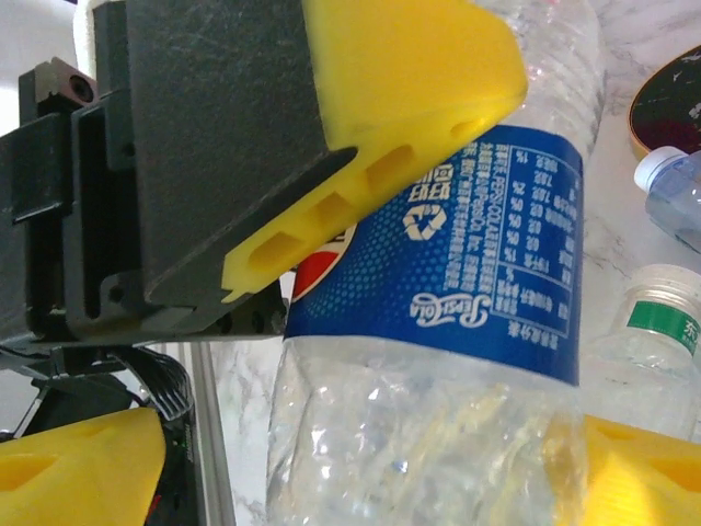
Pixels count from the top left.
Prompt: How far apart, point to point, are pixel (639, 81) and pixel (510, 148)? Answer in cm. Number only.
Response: 42.4

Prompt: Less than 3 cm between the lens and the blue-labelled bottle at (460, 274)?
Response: no

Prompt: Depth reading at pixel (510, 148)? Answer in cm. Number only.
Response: 7.1

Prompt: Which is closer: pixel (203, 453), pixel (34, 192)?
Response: pixel (34, 192)

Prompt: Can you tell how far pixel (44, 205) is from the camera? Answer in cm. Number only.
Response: 7.7

